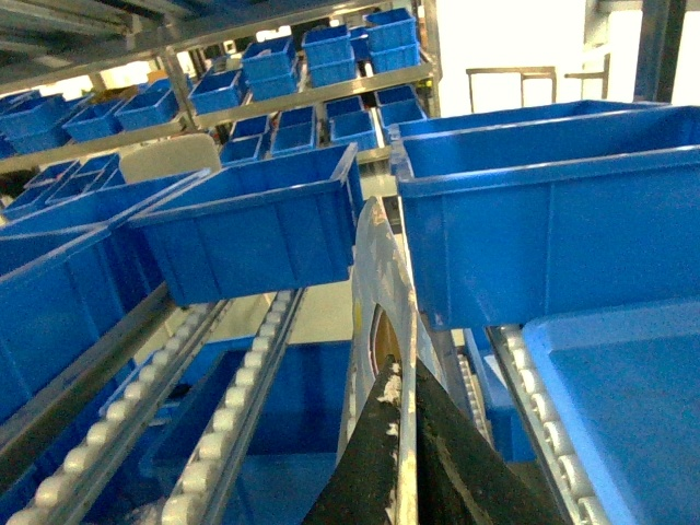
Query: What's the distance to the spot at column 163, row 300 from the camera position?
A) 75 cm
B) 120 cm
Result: A) 75 cm
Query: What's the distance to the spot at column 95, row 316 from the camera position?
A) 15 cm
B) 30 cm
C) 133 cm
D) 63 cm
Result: D) 63 cm
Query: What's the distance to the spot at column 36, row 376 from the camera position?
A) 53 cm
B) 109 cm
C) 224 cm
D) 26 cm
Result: A) 53 cm
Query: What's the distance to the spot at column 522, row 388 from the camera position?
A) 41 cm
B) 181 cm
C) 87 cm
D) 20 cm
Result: A) 41 cm
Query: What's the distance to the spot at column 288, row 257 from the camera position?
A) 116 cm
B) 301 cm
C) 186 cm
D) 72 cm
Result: D) 72 cm
